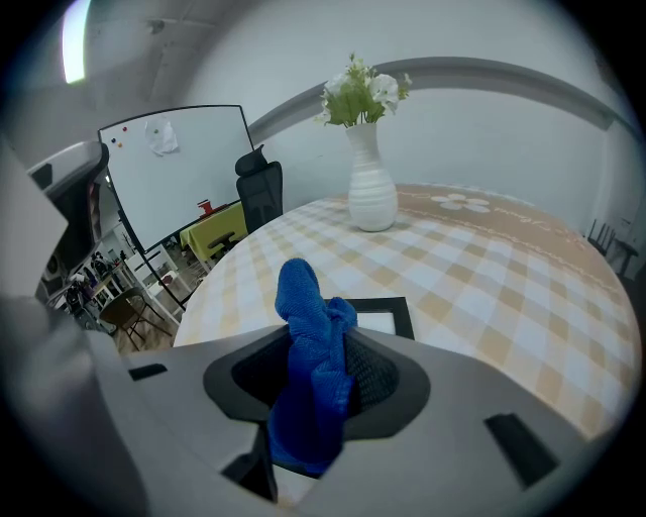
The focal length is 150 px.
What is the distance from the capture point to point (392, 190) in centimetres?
25.2

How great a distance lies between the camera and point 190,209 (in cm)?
87.1

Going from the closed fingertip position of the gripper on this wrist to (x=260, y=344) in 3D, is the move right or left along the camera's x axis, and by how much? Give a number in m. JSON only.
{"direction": "left", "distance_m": 0.025}

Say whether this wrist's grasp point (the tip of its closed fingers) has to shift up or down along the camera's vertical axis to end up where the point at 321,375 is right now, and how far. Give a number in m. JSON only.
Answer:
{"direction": "down", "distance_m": 0.022}

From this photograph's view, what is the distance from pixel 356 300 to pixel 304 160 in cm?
145.5

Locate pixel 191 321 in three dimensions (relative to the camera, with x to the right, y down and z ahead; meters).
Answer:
(-0.208, 0.111, 0.189)

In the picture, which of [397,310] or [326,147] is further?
[326,147]

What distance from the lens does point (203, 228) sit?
1.343m

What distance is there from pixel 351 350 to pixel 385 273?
0.431 ft

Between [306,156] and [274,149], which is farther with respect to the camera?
[274,149]

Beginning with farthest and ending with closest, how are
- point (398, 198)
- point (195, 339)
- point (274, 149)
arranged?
point (274, 149) → point (398, 198) → point (195, 339)

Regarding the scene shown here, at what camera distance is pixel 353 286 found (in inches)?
7.37

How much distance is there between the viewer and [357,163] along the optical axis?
24.3cm

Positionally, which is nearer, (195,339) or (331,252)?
(195,339)

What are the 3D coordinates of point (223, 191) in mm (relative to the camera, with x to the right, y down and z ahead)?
(-792, -508, 1075)

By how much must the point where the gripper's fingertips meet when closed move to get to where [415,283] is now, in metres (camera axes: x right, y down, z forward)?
(0.121, -0.017, 0.055)

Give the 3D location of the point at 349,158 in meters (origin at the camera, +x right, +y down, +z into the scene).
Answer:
(0.237, -0.756, 1.079)

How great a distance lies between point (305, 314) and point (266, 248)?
0.299m

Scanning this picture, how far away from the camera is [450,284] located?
0.468 ft

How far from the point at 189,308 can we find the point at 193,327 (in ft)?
0.215

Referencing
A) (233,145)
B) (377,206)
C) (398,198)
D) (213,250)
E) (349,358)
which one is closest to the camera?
(349,358)

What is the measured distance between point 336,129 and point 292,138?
0.448 m

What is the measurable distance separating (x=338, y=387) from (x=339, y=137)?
137.3cm

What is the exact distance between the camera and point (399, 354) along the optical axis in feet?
0.198

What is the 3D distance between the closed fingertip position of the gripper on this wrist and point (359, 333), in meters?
0.038

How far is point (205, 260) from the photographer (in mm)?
1433

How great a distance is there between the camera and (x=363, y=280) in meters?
0.191
